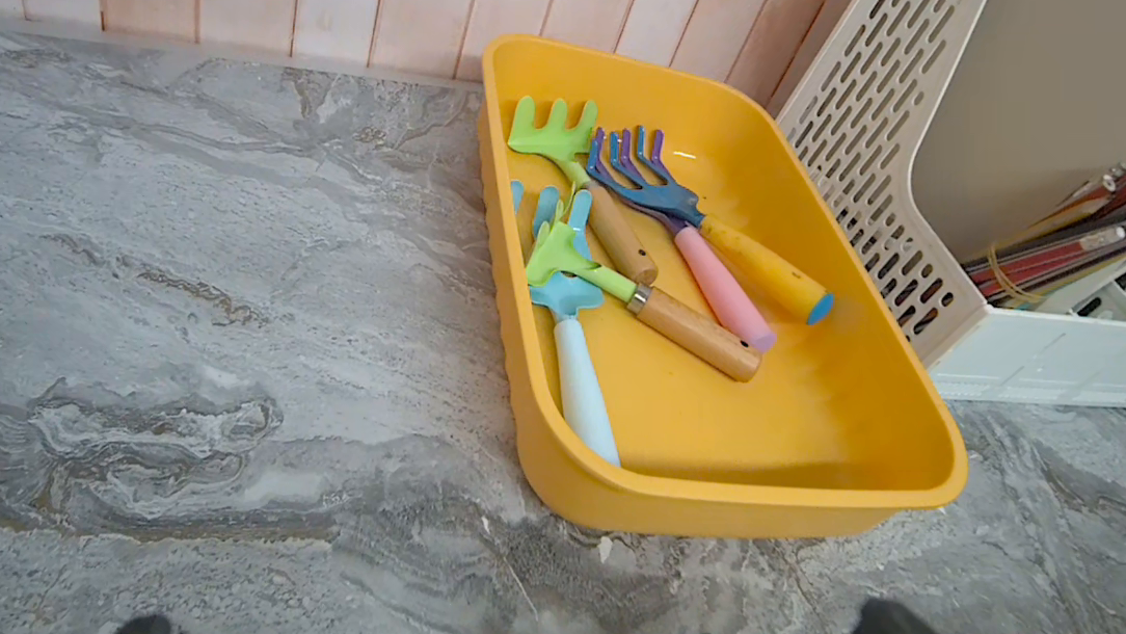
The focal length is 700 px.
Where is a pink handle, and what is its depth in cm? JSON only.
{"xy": [729, 300], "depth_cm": 46.0}
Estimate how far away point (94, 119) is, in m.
0.43
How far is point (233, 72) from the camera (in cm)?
50.0
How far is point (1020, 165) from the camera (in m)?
0.45
